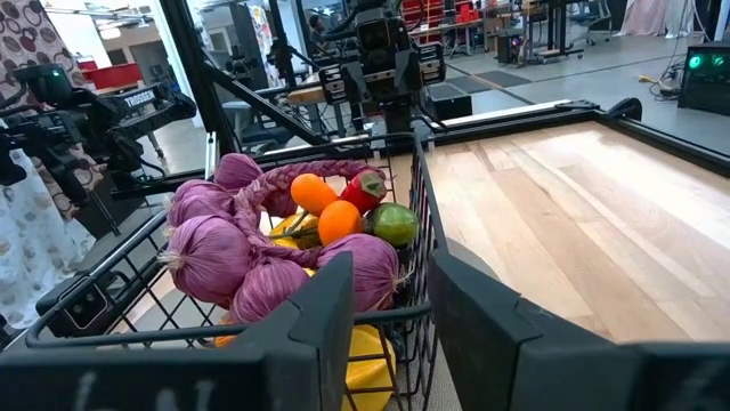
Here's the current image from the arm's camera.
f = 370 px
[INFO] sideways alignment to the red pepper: 9 millimeters to the left.
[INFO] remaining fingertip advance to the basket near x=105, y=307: 251 millimeters.
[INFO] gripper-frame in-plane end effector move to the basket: 308 millimeters to the left and 202 millimeters down.
